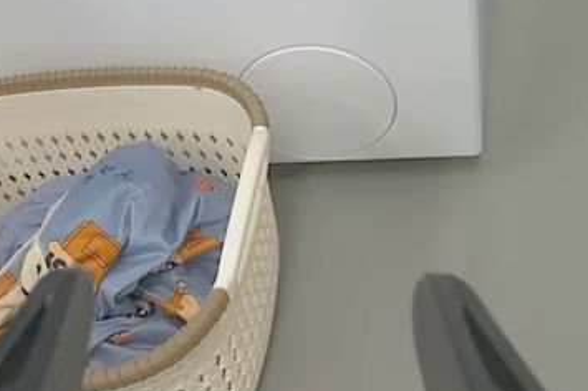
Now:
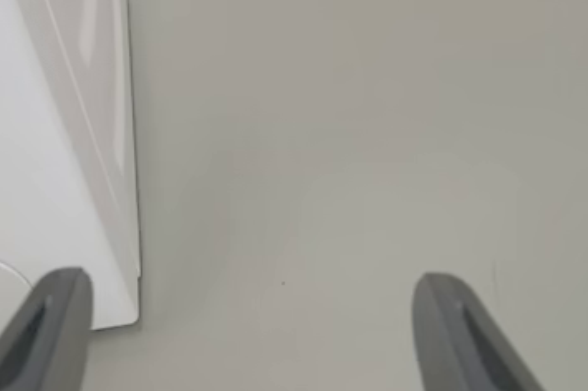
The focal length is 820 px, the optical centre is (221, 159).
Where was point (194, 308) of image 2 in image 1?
[537, 155]
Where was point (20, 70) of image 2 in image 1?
out of view
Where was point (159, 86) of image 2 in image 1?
out of view
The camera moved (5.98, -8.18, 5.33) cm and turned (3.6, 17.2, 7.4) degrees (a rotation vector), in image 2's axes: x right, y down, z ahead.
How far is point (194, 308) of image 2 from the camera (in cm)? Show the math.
In image 1: (537, 155)
Lens distortion: small
Corrected for the turn = (537, 155) rotated by (-3.6, -17.2, -7.4) degrees = (278, 183)
Parallax in y = 183 - 308 = -125 px
Pixels from centre = 183 - 159 = 24 px
Depth = (focal length * move down - pixels from centre * move ahead) / parallax = (820 * (-8.18) - 24 * 5.33) / (-125) = (-6707.6 - 127.92) / (-125) = -6835.52 / (-125) = 54.7 cm
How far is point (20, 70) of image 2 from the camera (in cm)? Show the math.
In image 1: out of view, so can't triangulate
Depth by eye ≈ 36.1 cm
